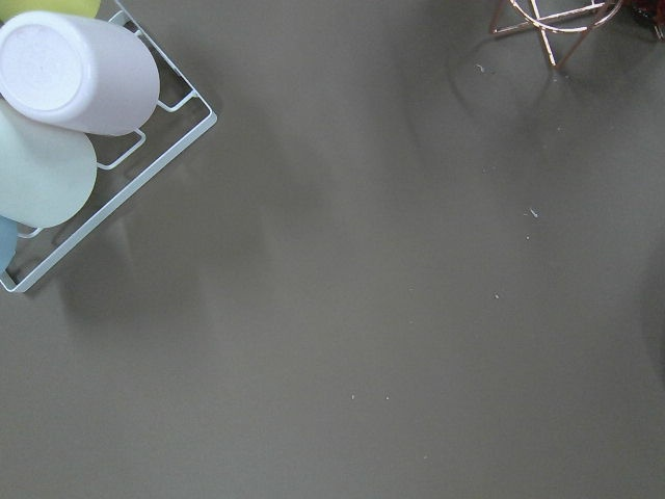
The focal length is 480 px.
lens-to-surface at (381,472) distance (centimetres) = 37
larger camera distance the surface at (11,130) or the surface at (475,99) = surface at (475,99)
distance from the surface at (383,397) to the surface at (381,472) (centimetres) = 6
the surface at (457,176) depth from viewpoint (centimetres) = 39
the surface at (383,397) z distance from camera (centimetres) = 38
the surface at (635,431) distance to camera (centimetres) = 36
distance the surface at (11,130) to the surface at (457,176) (centimetres) = 30
